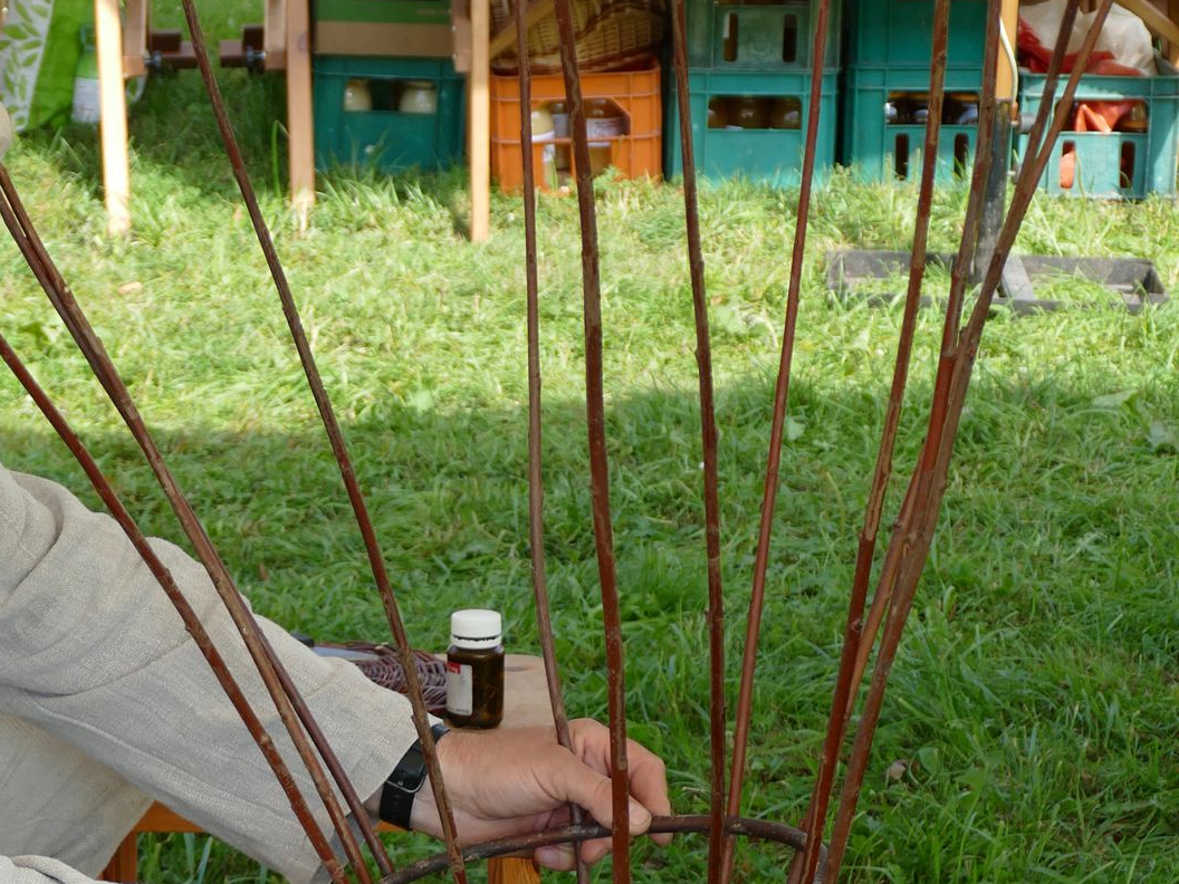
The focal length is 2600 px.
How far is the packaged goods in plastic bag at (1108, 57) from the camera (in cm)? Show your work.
Endpoints: (1018, 34), (1152, 38)
True size ≈ 32.5 cm
Size in pixels = √((1152 - 1018)² + (38 - 34)²) = 134 px
Distance from the camera = focal length · true size / size in pixels = 2600 · 32.5 / 134 = 630.6 cm
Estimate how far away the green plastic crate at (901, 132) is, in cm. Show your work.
Endpoints: (843, 127), (977, 126)
True size ≈ 33.8 cm
Size in pixels = √((977 - 843)² + (127 - 126)²) = 134 px
Distance from the camera = focal length · true size / size in pixels = 2600 · 33.8 / 134 = 655.8 cm
